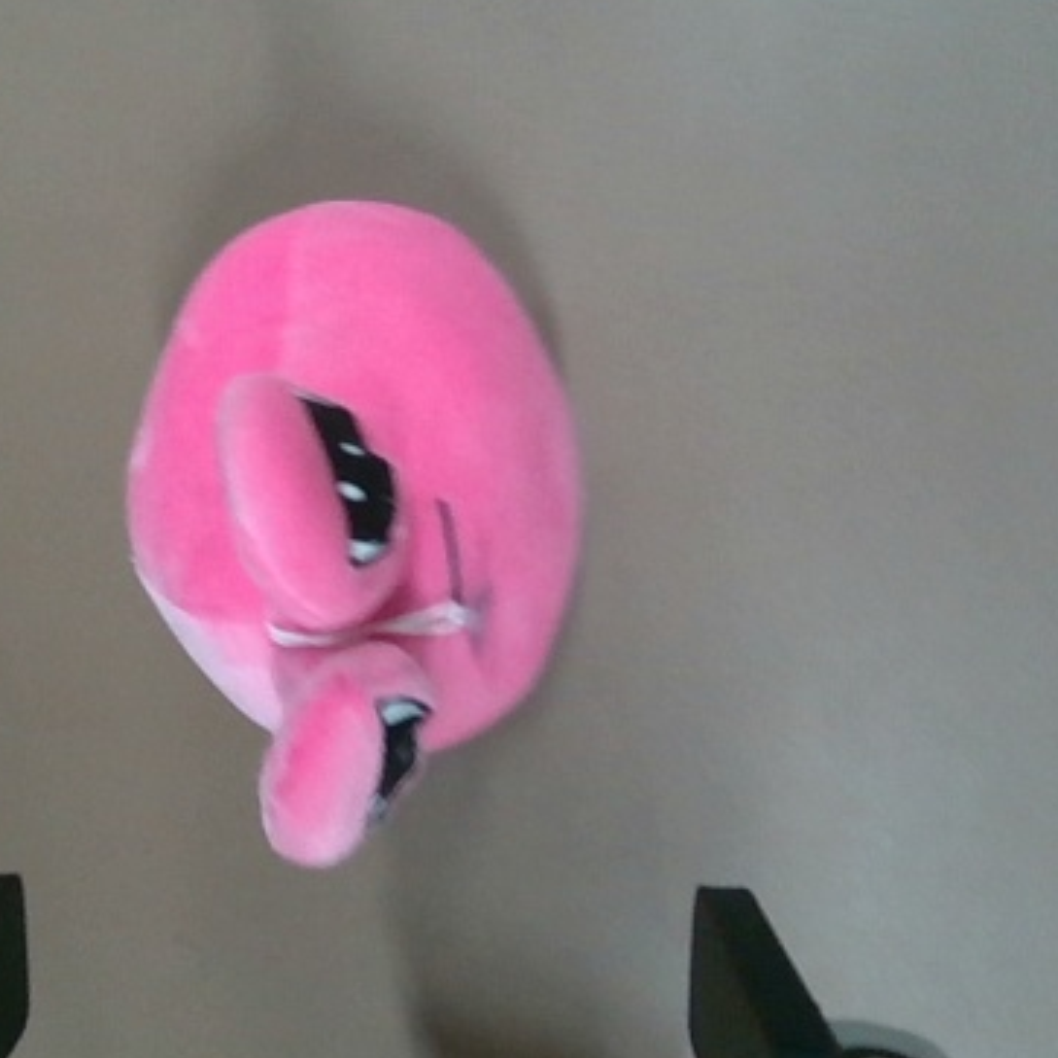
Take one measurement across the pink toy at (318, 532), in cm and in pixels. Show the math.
Actual size ≈ 13.9 cm
Edges: (160, 611), (568, 409)
Size in pixels = sqrt((568 - 160)^2 + (611 - 409)^2) = 455 px
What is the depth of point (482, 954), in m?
0.474
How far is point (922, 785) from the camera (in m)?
0.411
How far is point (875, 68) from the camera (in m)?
0.357
